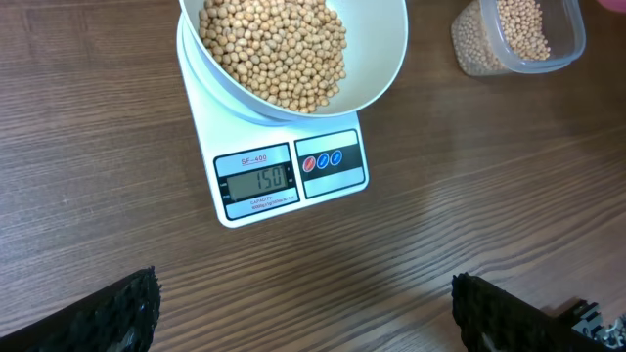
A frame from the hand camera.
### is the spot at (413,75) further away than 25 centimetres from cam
yes

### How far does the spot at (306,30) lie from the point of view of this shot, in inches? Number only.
10.4

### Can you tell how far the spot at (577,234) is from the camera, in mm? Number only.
469

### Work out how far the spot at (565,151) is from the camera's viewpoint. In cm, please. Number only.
47.7

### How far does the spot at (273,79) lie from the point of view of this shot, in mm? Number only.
246

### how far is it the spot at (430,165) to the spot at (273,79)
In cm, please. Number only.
22.1

